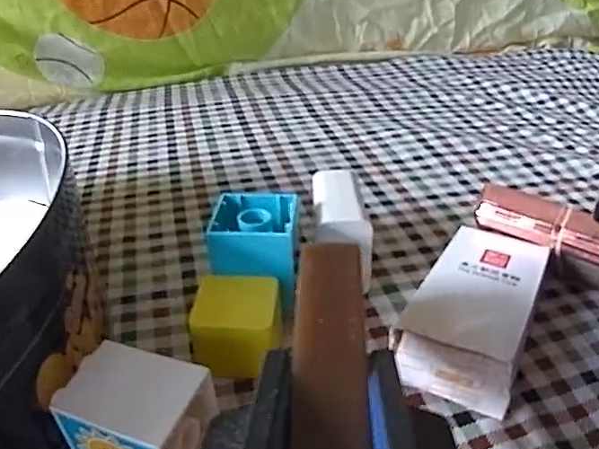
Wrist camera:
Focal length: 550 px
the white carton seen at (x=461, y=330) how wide 4.1 centimetres
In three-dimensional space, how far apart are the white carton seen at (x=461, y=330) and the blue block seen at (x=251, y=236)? 7.9 centimetres
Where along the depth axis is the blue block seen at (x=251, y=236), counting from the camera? 19.4 centimetres
